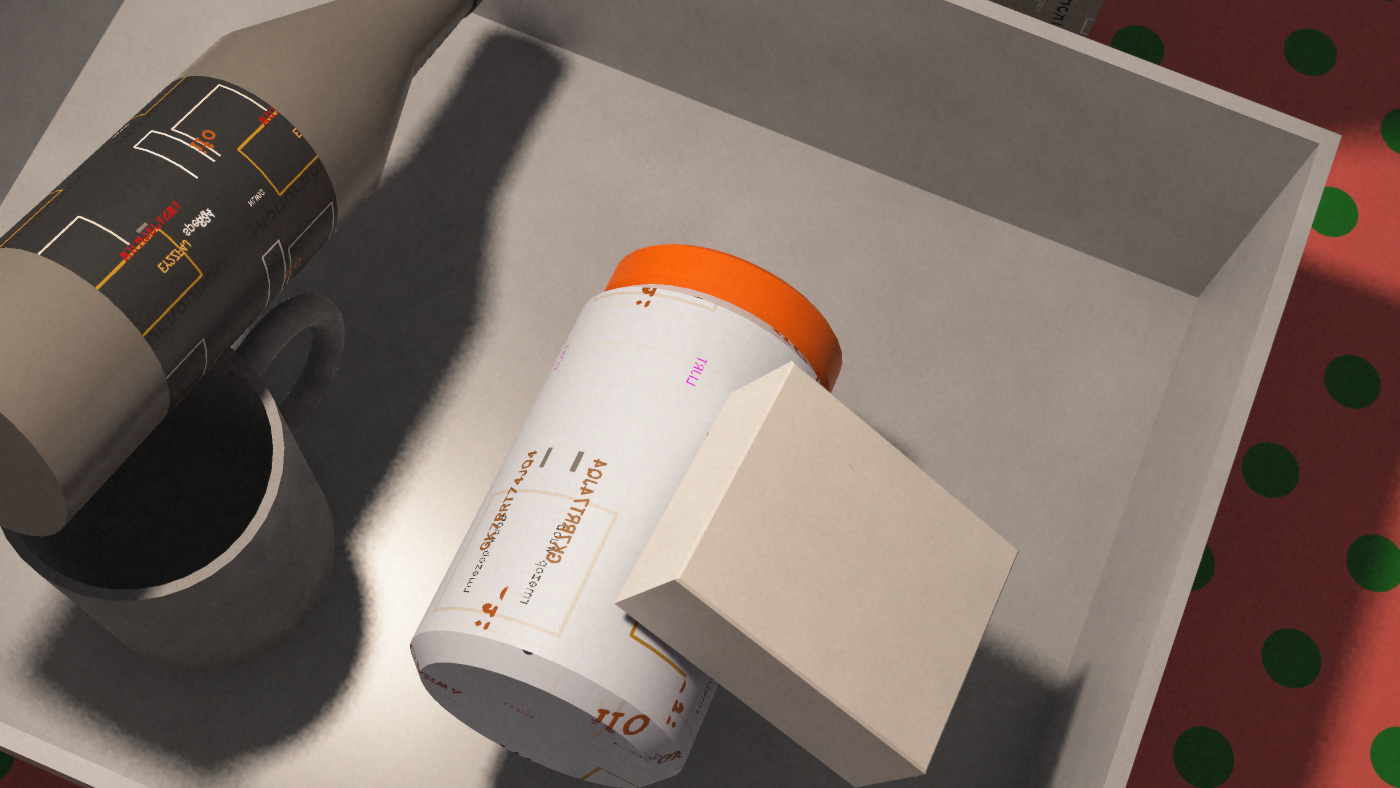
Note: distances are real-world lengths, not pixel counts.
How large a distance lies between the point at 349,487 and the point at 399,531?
2.2cm

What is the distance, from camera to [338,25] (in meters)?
0.52

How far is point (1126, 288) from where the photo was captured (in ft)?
2.11

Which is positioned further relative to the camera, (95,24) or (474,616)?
(95,24)

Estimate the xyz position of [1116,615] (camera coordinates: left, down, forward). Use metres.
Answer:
(-0.123, 0.065, 0.550)

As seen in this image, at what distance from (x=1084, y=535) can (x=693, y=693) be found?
7.17 inches

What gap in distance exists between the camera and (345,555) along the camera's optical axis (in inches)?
23.59

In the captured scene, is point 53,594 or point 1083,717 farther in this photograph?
point 53,594

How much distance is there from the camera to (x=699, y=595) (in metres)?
0.45

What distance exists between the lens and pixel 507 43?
0.66 m

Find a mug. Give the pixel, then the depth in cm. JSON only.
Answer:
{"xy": [207, 510], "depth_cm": 59.8}

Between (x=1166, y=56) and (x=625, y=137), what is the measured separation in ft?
0.66

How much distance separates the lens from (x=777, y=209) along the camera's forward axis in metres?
0.65

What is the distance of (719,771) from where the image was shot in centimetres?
58.2

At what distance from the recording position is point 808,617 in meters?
0.46

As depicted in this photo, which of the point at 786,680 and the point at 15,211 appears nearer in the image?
the point at 786,680

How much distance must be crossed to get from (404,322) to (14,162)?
144 millimetres

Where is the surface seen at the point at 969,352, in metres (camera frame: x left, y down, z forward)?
(-0.092, -0.014, 0.632)
